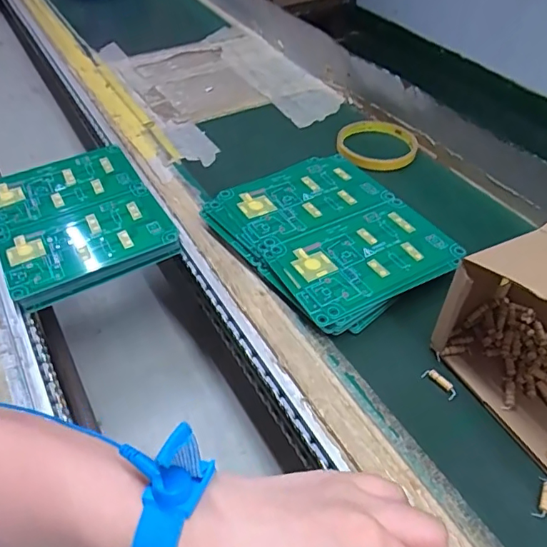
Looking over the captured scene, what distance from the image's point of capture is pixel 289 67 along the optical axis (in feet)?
2.241

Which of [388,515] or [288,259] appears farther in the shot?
[288,259]

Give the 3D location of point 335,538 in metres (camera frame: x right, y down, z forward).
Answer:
(0.026, 0.110, 0.209)

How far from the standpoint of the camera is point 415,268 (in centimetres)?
38.5

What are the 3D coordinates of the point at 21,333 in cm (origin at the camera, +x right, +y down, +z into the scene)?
(-18.9, 4.5, 37.7)

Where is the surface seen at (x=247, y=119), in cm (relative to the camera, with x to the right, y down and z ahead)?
(-3.0, -18.0, 58.9)

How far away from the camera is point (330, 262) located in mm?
386

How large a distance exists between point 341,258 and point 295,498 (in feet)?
0.656

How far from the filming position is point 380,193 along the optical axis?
1.471ft

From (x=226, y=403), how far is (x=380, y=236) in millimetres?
207

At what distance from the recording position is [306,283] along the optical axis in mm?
371

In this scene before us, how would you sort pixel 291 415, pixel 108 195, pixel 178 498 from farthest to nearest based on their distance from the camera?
pixel 108 195
pixel 291 415
pixel 178 498

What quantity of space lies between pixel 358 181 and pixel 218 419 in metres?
0.252

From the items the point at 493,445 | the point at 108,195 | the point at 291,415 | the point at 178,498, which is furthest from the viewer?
the point at 108,195

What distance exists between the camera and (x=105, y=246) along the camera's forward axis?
423mm

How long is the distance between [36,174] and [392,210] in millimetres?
345

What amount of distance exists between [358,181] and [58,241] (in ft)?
0.884

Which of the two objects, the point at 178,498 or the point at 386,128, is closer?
the point at 178,498

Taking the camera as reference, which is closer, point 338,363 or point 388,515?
point 388,515

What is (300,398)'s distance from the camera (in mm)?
334

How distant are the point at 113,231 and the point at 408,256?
248mm

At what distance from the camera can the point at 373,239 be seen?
405mm

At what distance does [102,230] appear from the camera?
17.22 inches
